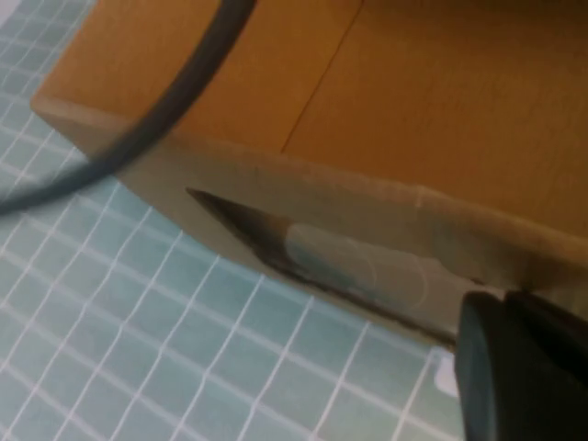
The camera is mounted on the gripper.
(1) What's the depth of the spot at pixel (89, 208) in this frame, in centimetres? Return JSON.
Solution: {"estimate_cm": 55.1}
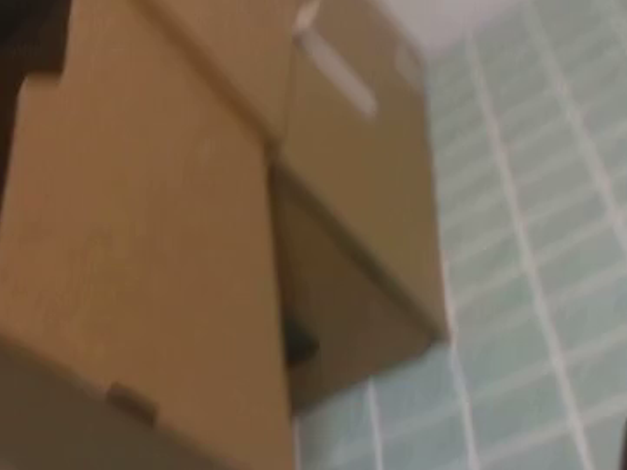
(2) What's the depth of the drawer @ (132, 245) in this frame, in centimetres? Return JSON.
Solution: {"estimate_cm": 31.7}
